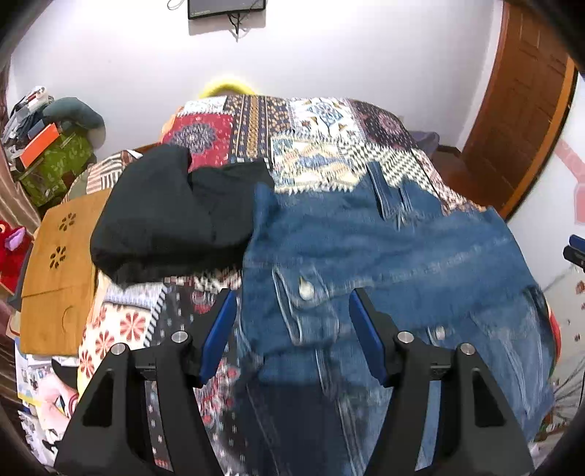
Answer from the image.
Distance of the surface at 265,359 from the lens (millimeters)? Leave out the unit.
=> 201
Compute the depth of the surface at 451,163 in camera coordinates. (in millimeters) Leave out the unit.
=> 1606
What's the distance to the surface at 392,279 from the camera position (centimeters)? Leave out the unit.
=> 27
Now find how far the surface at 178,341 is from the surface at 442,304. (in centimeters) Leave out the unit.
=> 32
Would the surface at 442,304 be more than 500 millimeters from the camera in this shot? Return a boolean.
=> False
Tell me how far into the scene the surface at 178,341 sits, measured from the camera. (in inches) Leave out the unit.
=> 3
